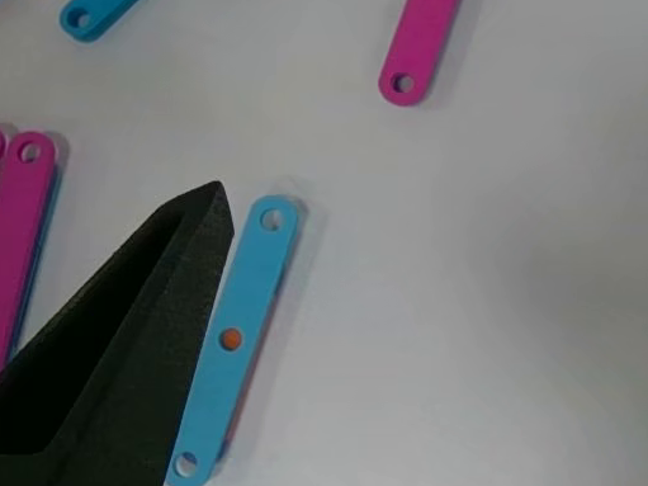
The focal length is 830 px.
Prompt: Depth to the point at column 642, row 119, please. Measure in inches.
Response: Roughly 13.0 inches.

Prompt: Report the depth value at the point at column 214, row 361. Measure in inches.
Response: Roughly 13.4 inches.

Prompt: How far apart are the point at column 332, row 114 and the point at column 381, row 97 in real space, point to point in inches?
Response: Roughly 0.9 inches.

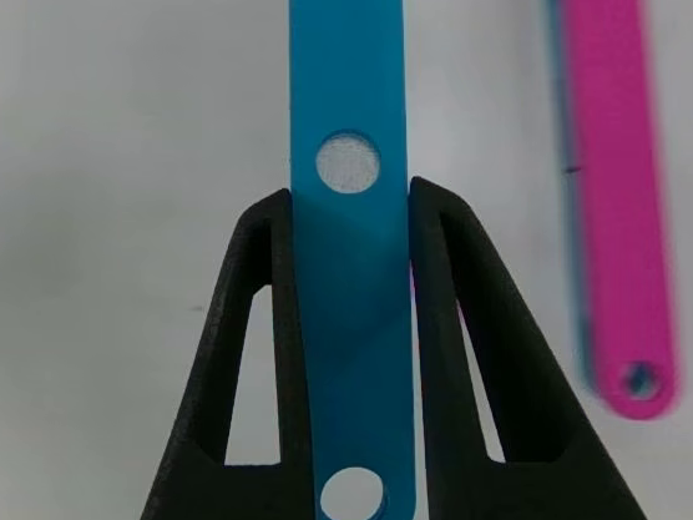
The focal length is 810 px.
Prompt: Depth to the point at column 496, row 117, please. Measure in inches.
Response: Roughly 8.2 inches.

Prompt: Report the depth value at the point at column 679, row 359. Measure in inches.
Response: Roughly 8.2 inches.

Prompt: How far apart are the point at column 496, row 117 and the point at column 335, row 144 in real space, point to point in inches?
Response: Roughly 3.5 inches.

